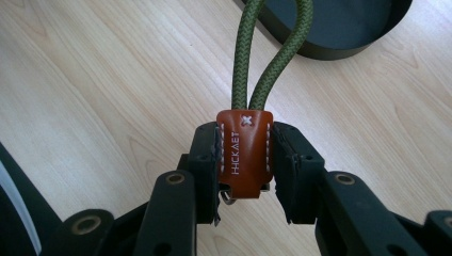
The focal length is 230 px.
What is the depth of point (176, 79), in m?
0.240
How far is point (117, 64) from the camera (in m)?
0.240
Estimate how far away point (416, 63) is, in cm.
24.8
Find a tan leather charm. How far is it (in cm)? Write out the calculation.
Location: (245, 125)
Edges: (244, 110), (244, 197)
Size in pixels = 197 - 110 = 87 px
True size ≈ 3.6 cm
Distance = focal length · true size / size in pixels = 230 · 3.6 / 87 = 9.5 cm
